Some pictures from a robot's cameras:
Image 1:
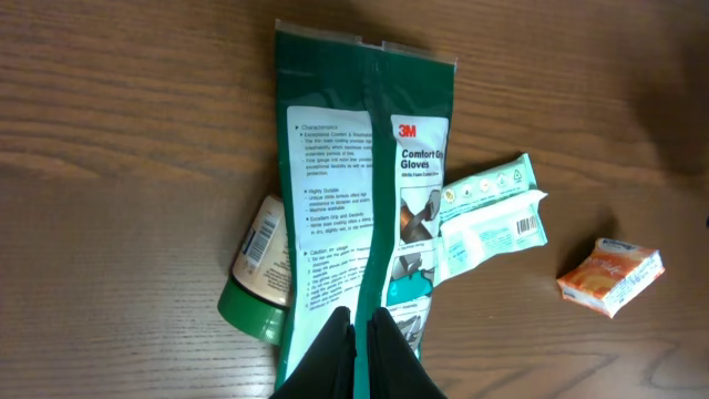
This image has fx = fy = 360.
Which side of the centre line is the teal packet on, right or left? right
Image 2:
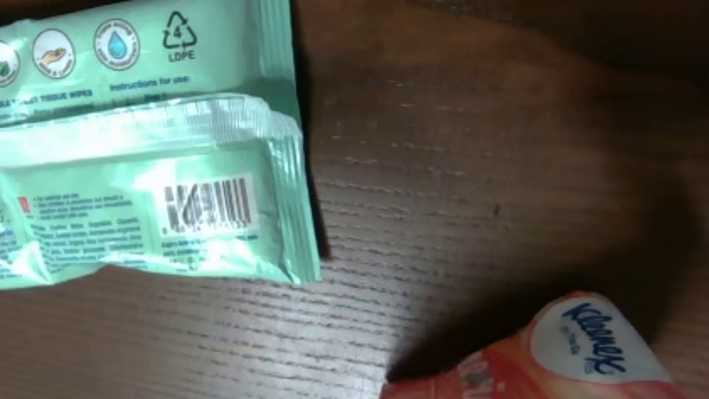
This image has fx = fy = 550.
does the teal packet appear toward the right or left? left
